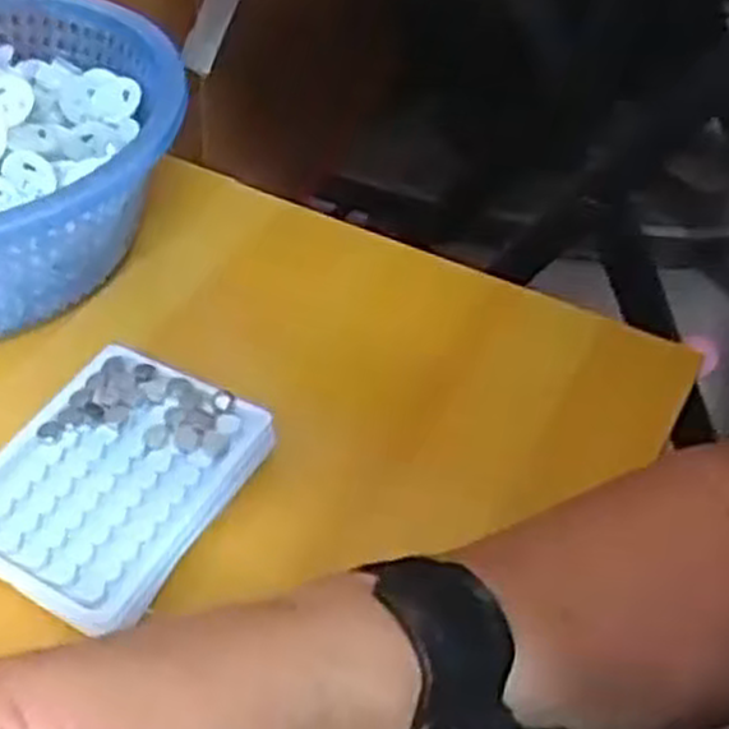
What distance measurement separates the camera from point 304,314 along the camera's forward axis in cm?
58.2

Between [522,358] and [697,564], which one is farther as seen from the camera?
[522,358]

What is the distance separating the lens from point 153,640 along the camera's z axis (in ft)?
0.906

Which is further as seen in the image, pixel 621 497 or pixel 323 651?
pixel 621 497

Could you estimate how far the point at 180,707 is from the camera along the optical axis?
0.263 metres

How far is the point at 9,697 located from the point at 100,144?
1.199 ft

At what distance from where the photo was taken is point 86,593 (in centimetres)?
40.9

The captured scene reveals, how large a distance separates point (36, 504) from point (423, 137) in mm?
969

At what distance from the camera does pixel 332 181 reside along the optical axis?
137.7cm

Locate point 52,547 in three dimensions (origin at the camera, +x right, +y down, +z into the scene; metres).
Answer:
(-0.133, 0.077, 0.424)

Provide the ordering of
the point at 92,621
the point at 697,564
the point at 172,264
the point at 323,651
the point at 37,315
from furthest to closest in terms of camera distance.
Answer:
the point at 172,264 → the point at 37,315 → the point at 92,621 → the point at 697,564 → the point at 323,651

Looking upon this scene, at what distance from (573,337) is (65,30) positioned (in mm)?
357

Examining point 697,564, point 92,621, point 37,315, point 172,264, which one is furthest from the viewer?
point 172,264

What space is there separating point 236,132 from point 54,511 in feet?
3.035

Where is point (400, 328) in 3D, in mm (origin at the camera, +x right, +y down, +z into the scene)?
(18, -21, 578)

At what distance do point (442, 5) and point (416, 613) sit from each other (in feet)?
2.891

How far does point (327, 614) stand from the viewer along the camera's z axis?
11.84 inches

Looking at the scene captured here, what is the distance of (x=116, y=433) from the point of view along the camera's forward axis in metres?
0.469

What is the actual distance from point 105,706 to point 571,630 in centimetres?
16.2

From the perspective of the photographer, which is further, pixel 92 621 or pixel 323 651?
pixel 92 621

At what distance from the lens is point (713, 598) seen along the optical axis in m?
0.361

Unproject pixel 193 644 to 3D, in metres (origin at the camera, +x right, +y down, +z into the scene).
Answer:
(-0.047, 0.075, 0.277)

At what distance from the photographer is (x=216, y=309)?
23.01 inches
